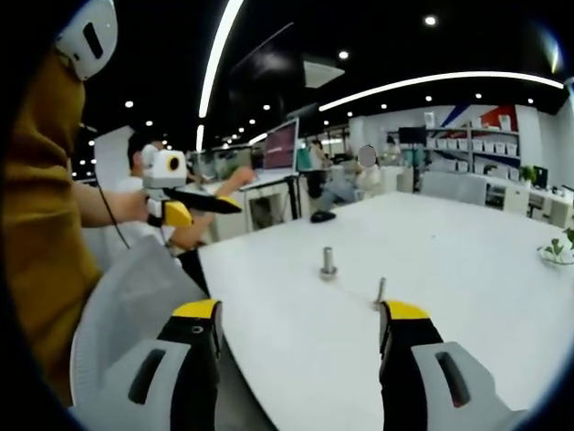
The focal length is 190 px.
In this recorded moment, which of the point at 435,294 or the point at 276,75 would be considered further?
the point at 276,75

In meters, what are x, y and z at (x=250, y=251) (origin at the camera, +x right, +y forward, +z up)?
(-0.106, 0.548, -0.104)

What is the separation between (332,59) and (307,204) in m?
2.260

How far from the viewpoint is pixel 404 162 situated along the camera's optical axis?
3.142 metres

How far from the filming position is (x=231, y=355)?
0.713 feet

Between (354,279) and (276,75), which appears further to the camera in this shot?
(276,75)

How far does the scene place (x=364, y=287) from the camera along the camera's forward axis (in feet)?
1.075

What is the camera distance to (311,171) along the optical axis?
2215mm

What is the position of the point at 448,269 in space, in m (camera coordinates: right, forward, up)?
(0.355, 0.303, -0.119)

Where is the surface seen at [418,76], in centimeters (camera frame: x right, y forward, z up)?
(259.8, 243.1, 282.7)

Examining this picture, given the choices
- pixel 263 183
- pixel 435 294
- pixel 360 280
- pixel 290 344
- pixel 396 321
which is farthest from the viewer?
pixel 263 183

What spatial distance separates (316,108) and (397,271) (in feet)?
6.760

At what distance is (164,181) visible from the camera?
10.90 inches

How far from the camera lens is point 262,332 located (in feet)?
0.835

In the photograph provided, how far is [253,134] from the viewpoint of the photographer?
4.640 metres

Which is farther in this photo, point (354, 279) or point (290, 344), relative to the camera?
point (354, 279)

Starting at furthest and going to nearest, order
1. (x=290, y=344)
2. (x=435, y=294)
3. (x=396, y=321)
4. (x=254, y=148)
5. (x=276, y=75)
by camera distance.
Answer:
(x=254, y=148) > (x=276, y=75) > (x=435, y=294) > (x=290, y=344) > (x=396, y=321)

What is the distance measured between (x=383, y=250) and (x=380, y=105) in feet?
16.931

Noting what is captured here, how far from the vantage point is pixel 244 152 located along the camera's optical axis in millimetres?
4611

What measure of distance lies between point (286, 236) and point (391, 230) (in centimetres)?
35.1

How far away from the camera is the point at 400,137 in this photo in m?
3.019

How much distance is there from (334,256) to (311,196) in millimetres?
2336

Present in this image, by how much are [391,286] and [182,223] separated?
1.200 feet
